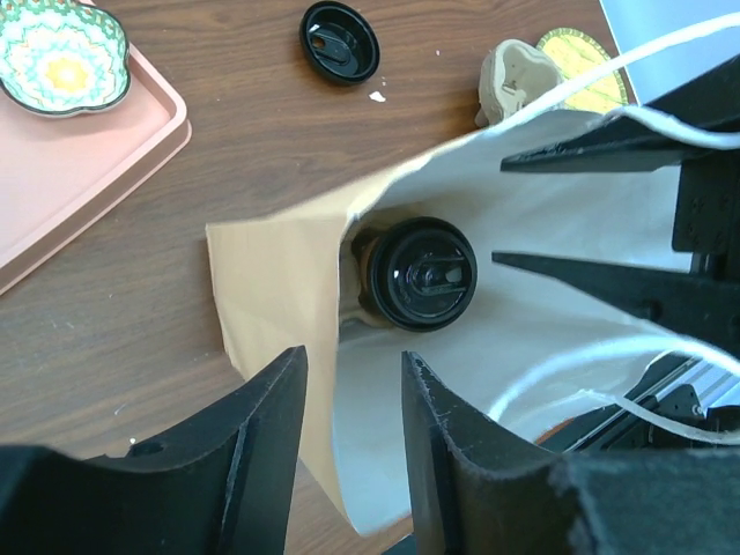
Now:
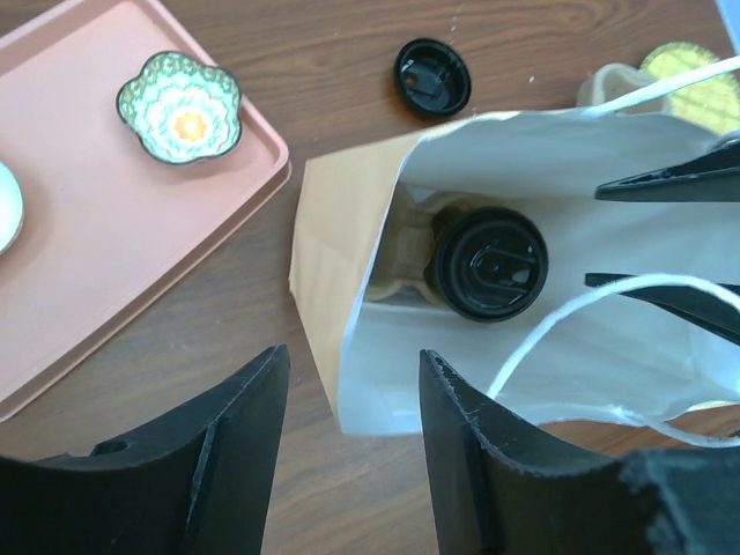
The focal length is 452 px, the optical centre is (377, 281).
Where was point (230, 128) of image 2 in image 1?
[117, 80]
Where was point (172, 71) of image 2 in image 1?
[40, 7]
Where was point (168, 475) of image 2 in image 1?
on the gripper
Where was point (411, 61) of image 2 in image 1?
[317, 25]
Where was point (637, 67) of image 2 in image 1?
[534, 46]
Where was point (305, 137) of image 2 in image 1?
[206, 97]
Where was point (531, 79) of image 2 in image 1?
[437, 52]
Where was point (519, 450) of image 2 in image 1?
on the gripper
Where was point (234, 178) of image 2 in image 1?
[123, 136]
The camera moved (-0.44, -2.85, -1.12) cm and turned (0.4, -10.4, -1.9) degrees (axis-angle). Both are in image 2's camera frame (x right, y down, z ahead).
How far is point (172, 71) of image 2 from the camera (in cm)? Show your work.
Same point in image 1: (40, 7)
Lens distortion: small
Corrected for the turn = (40, 7) rotated by (-0.4, 10.4, 1.9) degrees = (162, 31)
Disparity in y = 31 - 71 = -40 px
Pixels from centre = 31 - 281 = -250 px
Depth = (focal length * move down - pixels from centre * move ahead) / disparity = (452 * (-2.85) - (-250) * (-1.12)) / (-40) = (-1288.2 - 280) / (-40) = -1568.2 / (-40) = 39.2 cm
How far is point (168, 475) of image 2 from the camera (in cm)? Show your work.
Same point in image 1: it moves with the camera, so can't triangulate
Depth by eye ~ 6.0 cm
